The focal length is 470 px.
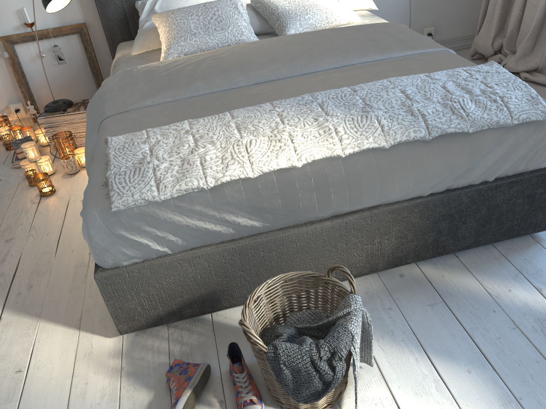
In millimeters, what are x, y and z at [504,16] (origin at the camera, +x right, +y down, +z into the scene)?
(1532, -1304, 3126)

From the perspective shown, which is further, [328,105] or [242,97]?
[242,97]

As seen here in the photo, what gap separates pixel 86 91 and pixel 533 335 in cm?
302

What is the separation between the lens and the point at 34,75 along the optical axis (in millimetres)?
3141

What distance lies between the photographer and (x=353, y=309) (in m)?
1.24

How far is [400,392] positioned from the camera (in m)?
1.36

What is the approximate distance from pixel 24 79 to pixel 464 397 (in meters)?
3.12

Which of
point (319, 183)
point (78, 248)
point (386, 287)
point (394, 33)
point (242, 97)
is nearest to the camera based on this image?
point (319, 183)

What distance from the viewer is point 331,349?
1.14 meters

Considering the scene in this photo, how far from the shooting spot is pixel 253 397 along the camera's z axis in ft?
4.43

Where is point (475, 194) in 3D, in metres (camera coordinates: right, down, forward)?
(0.69, -0.07, 1.62)

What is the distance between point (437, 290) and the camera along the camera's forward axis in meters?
1.67

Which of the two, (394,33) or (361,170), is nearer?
(361,170)

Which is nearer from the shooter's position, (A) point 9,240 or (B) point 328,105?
(B) point 328,105

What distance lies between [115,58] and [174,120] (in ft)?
3.82

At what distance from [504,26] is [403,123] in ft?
7.45

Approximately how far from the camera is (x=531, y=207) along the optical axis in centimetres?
171

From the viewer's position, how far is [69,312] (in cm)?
178

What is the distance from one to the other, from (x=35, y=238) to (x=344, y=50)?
65.3 inches

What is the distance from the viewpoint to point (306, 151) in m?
1.42

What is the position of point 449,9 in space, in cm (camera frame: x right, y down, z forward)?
(132, -152, 352)

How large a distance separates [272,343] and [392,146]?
72cm

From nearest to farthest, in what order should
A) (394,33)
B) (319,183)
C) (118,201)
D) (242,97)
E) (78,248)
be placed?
1. (118,201)
2. (319,183)
3. (242,97)
4. (78,248)
5. (394,33)
